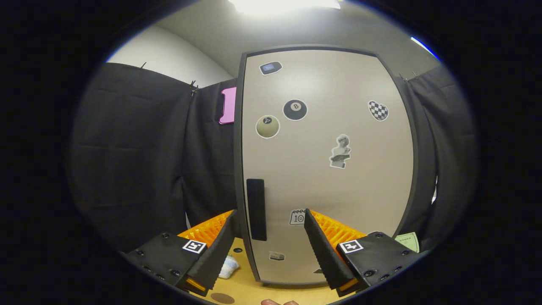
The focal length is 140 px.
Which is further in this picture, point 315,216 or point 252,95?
point 252,95

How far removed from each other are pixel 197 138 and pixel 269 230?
982 millimetres

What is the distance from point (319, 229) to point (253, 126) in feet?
0.725

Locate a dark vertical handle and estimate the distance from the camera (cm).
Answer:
(257, 209), 22.3 cm

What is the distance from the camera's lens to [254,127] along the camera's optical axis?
0.822ft

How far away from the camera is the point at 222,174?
0.868 meters

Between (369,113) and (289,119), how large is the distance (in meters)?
0.158

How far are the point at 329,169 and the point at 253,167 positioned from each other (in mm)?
138

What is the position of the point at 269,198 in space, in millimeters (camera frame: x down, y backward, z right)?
(89, -238, -5)

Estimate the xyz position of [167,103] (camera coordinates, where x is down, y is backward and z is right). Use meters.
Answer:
(-0.513, -0.810, -0.888)

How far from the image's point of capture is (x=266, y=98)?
0.809ft

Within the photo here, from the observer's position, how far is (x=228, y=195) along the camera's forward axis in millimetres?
843

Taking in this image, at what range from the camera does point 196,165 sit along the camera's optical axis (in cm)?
90.0

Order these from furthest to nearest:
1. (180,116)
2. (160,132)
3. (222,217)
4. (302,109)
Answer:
(180,116) > (160,132) > (302,109) > (222,217)

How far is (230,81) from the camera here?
3.354 ft

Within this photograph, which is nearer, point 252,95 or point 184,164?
point 252,95

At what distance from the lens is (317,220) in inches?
4.50

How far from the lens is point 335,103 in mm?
212
